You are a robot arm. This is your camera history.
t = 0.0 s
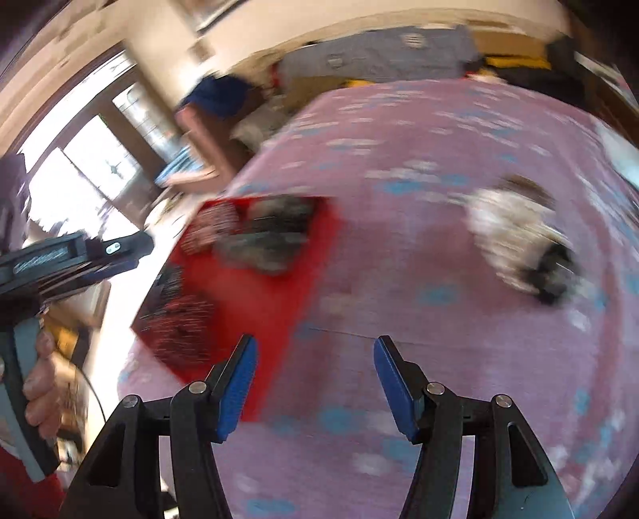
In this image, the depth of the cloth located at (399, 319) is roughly 19.3 centimeters.
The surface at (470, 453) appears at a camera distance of 11.4 centimeters.
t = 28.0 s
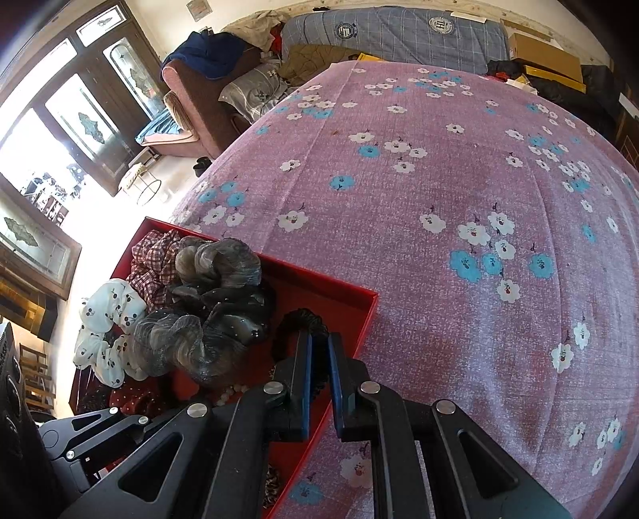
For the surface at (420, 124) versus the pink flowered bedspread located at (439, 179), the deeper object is the surface at (420, 124).
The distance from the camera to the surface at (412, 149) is 21.4 centimeters.
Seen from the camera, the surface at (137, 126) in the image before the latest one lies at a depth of 220.6 centimeters.
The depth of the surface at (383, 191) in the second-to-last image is 27.5 centimeters.
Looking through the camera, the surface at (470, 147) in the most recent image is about 20.0 centimeters away.
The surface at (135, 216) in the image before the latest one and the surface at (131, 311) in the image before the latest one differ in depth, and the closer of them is the surface at (131, 311) in the image before the latest one.
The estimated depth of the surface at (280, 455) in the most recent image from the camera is 12.5 centimeters.
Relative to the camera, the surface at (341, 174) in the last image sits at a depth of 21.8 centimeters.
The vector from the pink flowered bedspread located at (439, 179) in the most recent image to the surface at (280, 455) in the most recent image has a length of 25.1 centimeters.
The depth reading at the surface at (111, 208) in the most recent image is 210.9 centimeters.
